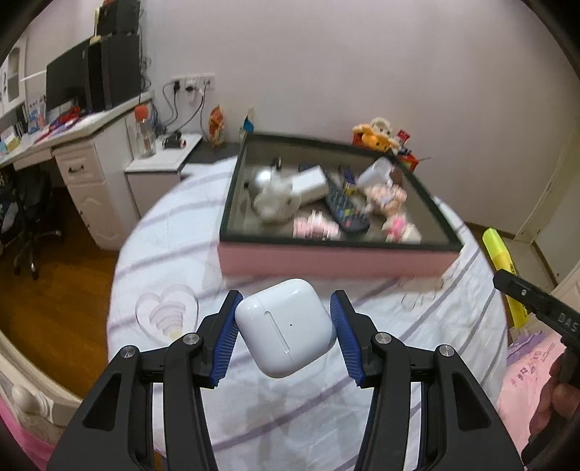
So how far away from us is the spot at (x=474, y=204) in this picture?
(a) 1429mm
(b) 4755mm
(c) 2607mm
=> a
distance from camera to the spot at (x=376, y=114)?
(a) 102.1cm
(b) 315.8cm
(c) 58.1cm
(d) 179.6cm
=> a
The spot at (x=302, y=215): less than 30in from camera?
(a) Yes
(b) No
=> a
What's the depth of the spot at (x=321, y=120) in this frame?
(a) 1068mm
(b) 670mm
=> a
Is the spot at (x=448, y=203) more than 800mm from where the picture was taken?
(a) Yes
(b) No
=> a
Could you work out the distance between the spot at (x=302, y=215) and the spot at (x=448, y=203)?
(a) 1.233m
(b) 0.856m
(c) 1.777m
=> c
